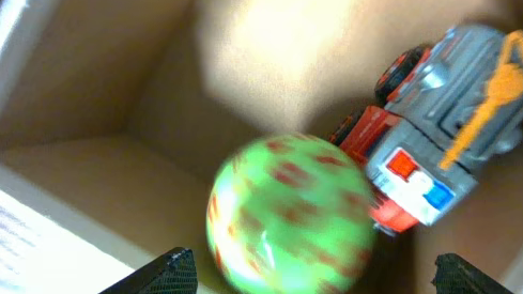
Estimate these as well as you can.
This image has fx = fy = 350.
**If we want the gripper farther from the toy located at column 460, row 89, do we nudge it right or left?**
left

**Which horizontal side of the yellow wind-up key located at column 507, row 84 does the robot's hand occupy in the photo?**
left

